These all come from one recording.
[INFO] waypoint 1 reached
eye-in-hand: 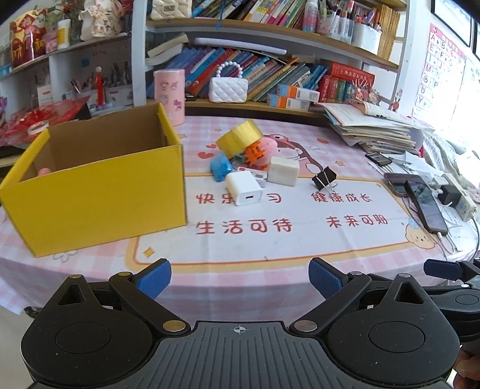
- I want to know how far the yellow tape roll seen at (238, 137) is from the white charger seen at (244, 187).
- 11.1 centimetres
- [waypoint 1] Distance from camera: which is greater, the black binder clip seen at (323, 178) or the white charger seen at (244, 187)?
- the black binder clip
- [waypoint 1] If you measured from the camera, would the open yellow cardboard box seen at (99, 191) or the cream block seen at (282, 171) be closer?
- the open yellow cardboard box
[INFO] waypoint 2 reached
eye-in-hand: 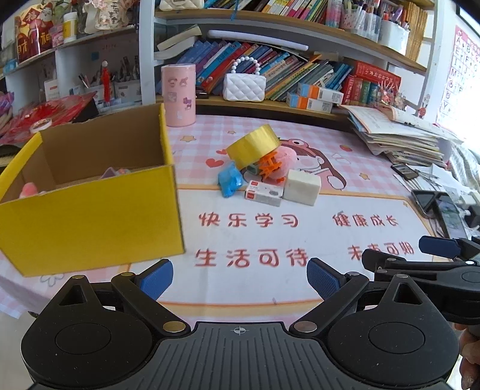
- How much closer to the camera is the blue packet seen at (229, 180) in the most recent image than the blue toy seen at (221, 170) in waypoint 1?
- 5.1 centimetres
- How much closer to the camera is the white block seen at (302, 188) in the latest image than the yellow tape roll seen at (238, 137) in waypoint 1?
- 6.5 centimetres
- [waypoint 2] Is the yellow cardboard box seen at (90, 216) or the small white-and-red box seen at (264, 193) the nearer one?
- the yellow cardboard box
